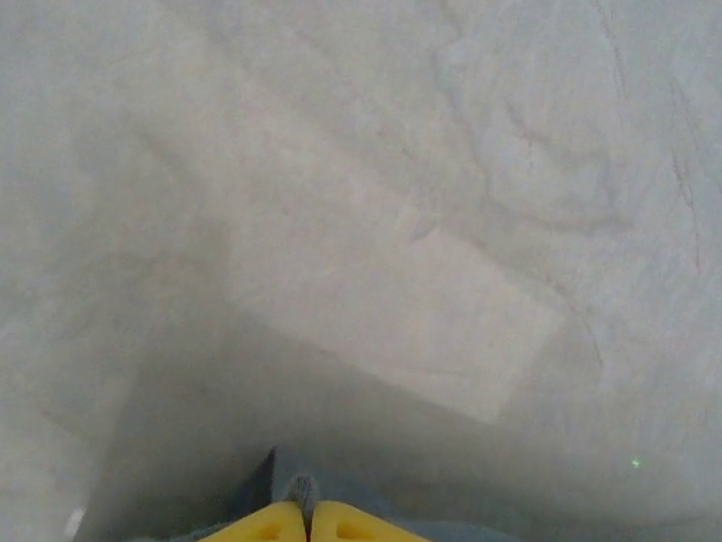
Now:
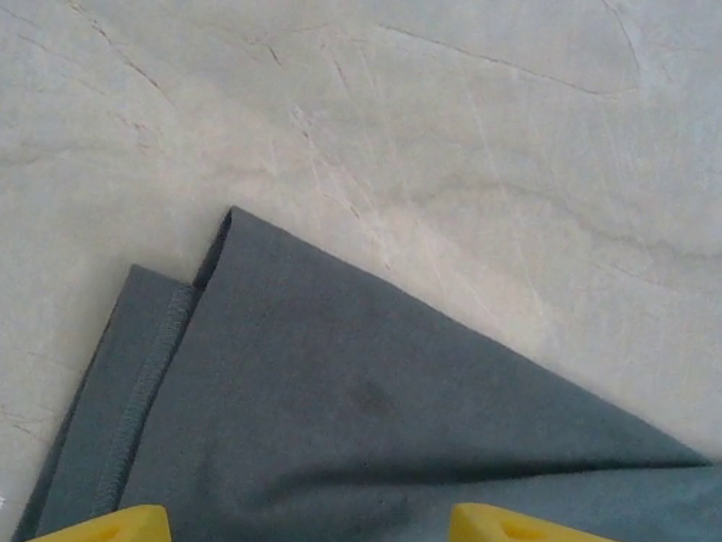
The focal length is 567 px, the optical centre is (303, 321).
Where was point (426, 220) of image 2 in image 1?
hidden
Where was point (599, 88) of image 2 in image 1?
[555, 387]
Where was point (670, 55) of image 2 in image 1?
[638, 348]
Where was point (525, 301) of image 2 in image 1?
out of view
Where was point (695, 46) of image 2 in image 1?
[665, 337]
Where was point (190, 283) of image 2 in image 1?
out of view
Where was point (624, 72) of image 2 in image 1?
[586, 369]
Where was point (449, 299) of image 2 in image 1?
out of view
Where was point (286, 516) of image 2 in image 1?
out of view
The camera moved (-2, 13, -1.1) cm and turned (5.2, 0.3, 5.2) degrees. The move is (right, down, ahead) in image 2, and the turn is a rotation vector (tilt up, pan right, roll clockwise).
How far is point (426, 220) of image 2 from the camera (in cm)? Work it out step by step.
In image 1: hidden, so can't triangulate
Depth by eye ≈ 21.2 cm
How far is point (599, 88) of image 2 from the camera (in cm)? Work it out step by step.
In image 1: (555, 387)
Lens distortion: small
Without the rotation = (555, 387) rotated by (-5.2, -0.3, -5.2) degrees = (562, 416)
Parallax in y = 416 − 88 = 328 px
Pixels from centre = 416 − 321 = 95 px
Depth = (focal length × move down − pixels from centre × move ahead) ÷ parallax = (567 × 13 − 95 × (-1.1)) ÷ 328 = (7371 − (-104.5)) ÷ 328 = 7475.5 ÷ 328 = 22.8 cm
